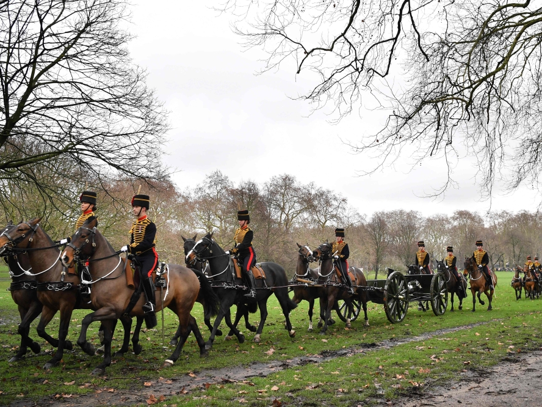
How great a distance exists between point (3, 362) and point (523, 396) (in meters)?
7.85

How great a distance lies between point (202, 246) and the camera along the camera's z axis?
982 cm

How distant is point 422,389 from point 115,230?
78.1ft

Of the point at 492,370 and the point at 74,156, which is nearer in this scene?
the point at 492,370

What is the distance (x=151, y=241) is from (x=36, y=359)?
2.87 meters

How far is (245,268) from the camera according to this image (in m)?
10.7

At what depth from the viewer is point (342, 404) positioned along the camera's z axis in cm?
541

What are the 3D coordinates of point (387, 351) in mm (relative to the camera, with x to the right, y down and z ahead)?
(2151, 2724, 8702)

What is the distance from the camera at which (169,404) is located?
5471mm

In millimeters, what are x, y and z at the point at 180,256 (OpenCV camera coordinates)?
(-6596, 3895, 34879)

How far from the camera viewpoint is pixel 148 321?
8.39 m

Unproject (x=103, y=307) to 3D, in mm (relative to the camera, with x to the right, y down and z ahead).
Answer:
(-2598, 1616, 7460)

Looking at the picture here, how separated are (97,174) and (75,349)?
15.9ft

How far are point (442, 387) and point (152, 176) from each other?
9.71m

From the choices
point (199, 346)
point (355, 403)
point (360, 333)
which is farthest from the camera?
point (360, 333)

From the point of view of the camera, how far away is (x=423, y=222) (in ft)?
225

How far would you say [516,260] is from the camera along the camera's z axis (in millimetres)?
70281

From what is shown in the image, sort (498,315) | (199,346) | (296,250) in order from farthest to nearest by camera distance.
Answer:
(296,250) > (498,315) > (199,346)

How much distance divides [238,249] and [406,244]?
4386 cm

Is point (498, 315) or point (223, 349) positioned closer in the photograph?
point (223, 349)

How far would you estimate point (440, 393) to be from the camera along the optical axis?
586cm

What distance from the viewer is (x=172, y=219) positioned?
117 ft

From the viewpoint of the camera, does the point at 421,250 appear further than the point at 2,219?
No
